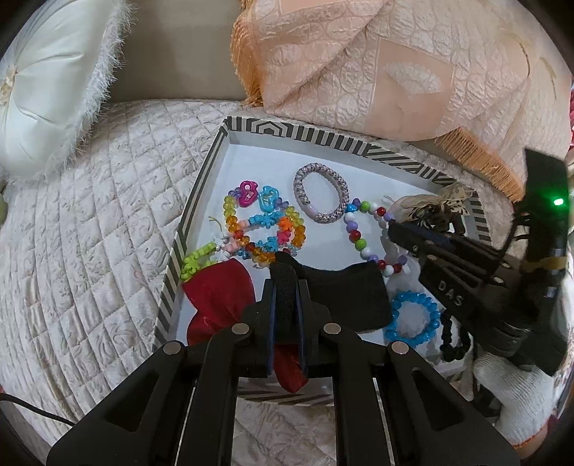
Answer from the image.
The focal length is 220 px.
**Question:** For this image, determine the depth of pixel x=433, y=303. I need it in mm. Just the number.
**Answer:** 173

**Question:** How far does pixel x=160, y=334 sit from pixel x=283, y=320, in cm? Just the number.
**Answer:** 8

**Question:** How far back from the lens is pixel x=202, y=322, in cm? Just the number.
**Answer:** 13

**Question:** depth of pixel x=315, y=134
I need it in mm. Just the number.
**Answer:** 200

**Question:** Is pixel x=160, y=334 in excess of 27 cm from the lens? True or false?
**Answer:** false

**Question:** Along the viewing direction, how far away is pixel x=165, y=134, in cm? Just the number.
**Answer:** 23

